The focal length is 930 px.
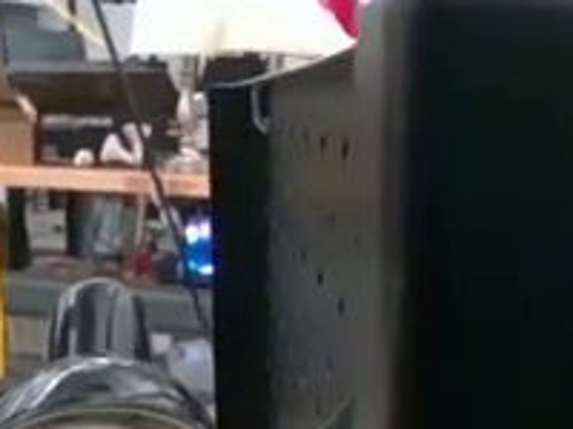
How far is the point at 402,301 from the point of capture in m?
0.052

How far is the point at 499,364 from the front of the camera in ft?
0.173

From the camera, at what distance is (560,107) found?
51 millimetres

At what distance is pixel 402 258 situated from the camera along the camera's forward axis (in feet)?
0.170

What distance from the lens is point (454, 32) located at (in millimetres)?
50

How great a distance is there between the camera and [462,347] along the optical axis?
0.172 feet

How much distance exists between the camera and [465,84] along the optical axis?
51mm

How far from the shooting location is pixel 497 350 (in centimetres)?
5.3

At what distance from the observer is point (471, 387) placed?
5.2 centimetres
